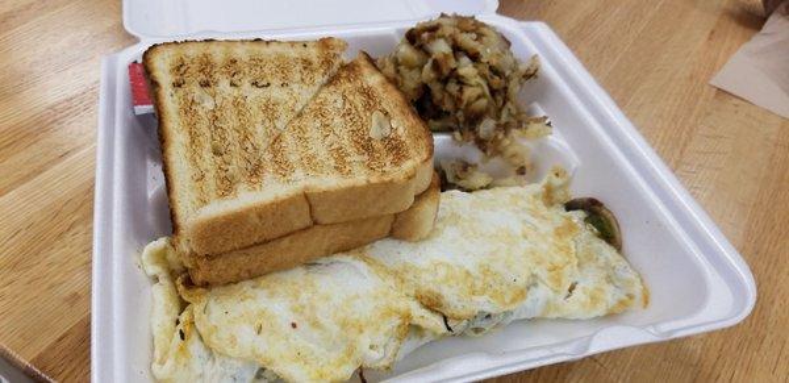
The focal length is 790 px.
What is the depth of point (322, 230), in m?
0.304
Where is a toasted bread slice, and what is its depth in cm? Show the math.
Position in the image: (280, 141)
Endpoints: (159, 130), (430, 152)
Span in pixels = sqrt((430 - 159)^2 + (152 - 130)^2) = 272 px
Physical span: about 11.1 cm
Depth = focal length * physical span / span in pixels = 790 * 11.1 / 272 = 32.2 cm
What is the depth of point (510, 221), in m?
0.335
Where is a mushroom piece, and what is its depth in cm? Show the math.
Position in the image: (598, 219)
Endpoints: (572, 199), (621, 241)
Span in pixels = sqrt((621 - 572)^2 + (241 - 199)^2) = 65 px
Physical span: about 2.9 cm
Depth = focal length * physical span / span in pixels = 790 * 2.9 / 65 = 35.2 cm
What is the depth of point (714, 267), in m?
0.317
